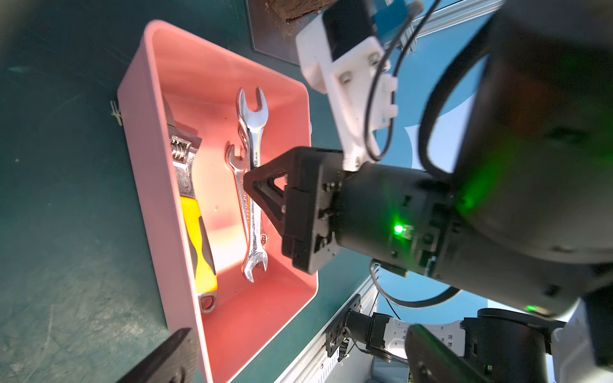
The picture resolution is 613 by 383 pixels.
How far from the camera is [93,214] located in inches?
6.21

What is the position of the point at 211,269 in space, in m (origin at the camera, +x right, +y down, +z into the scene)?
(-0.095, 0.069, 0.221)

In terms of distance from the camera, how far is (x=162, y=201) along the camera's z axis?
0.470 ft

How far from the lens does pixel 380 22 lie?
117mm

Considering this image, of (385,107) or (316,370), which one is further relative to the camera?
(316,370)

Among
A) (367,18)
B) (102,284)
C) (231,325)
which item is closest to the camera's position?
(367,18)

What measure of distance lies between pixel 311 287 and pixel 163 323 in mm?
159

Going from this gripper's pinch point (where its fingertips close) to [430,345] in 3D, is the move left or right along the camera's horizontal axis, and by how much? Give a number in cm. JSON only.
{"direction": "right", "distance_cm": 4.3}

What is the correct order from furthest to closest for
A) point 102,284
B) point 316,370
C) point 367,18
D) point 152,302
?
point 316,370, point 152,302, point 102,284, point 367,18

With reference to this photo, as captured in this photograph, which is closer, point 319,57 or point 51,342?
point 319,57

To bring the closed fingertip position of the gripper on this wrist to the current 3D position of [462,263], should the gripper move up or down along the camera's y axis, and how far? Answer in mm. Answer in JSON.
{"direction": "up", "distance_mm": 21}

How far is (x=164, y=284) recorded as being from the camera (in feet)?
0.595

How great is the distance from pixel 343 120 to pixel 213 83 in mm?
131

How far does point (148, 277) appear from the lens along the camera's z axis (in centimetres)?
19.0

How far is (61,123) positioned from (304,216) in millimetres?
172

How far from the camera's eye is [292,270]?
11.28 inches

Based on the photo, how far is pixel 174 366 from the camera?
7.6 centimetres

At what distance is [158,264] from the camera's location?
180mm

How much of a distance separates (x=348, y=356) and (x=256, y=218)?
55.3 centimetres

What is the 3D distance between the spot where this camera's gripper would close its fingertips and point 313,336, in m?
0.405

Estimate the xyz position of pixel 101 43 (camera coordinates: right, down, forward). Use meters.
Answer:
(-0.147, -0.105, 0.155)

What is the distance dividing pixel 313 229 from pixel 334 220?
0.068 feet

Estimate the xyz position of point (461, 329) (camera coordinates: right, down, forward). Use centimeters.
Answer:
(22.6, 17.6, 30.7)

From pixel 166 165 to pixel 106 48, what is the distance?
11.2 cm

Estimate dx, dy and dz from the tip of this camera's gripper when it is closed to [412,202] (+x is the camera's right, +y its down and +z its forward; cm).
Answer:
(5.7, -4.8, 1.7)

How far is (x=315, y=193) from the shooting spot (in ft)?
0.384

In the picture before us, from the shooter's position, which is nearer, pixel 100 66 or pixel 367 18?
pixel 367 18
